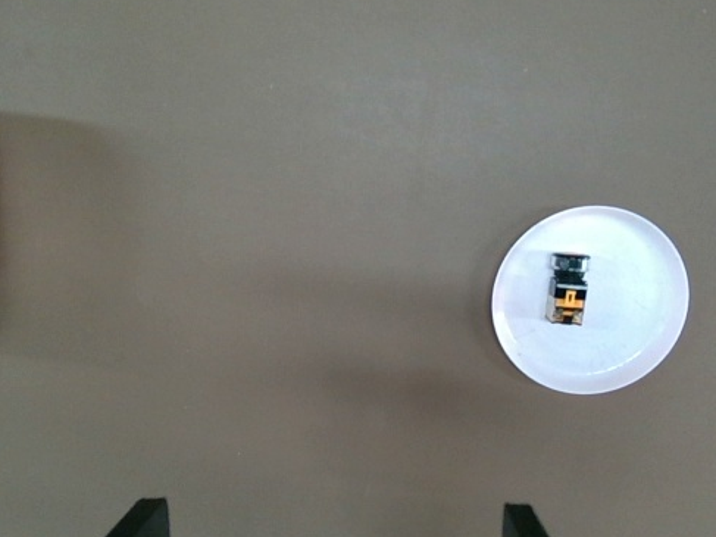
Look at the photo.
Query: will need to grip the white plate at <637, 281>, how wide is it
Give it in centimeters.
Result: 18.6 cm
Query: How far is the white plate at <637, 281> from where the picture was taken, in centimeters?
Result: 55.2 cm
